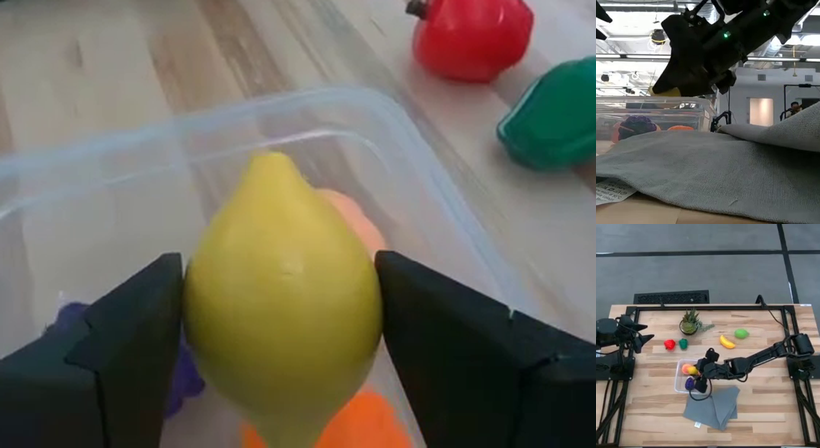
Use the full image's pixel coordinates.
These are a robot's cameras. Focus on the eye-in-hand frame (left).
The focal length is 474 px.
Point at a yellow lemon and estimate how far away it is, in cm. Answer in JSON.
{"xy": [280, 305], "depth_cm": 8.6}
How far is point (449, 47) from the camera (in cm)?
24.4
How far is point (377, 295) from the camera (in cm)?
9.7
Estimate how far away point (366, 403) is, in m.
0.140
